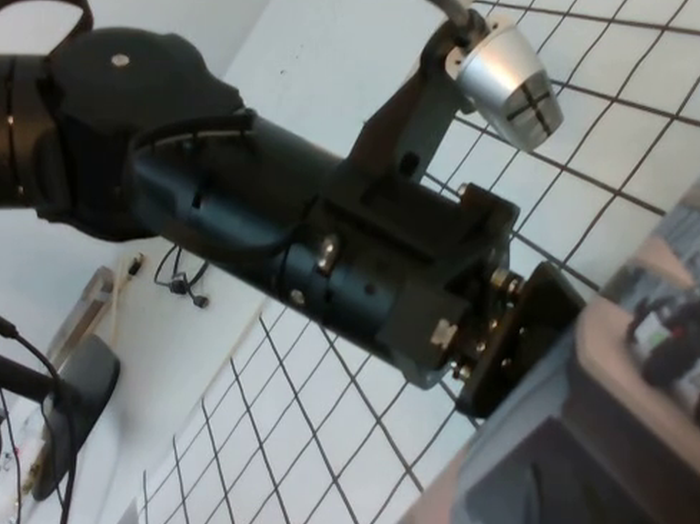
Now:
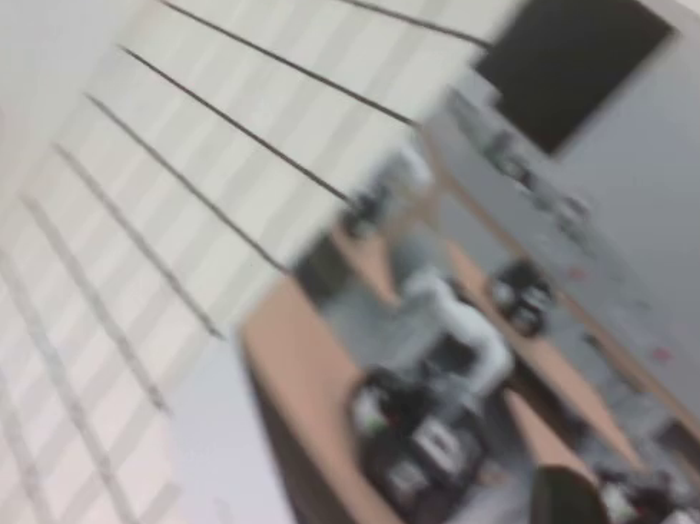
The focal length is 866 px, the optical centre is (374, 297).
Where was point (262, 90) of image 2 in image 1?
[527, 187]
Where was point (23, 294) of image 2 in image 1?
[297, 365]
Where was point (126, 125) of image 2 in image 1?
hidden
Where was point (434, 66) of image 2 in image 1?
out of view
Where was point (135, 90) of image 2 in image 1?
hidden
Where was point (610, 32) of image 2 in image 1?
out of view
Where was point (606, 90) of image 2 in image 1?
out of view
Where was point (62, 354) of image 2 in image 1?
[330, 422]
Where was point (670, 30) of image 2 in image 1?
out of view
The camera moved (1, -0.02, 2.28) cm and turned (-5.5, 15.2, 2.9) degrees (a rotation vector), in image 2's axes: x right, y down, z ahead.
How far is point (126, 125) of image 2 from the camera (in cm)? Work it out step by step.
Same point in image 1: hidden, so can't triangulate
Depth by eye: about 52.6 cm
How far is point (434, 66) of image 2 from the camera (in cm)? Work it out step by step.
Same point in image 1: out of view, so can't triangulate
Depth by eye: about 35.3 cm
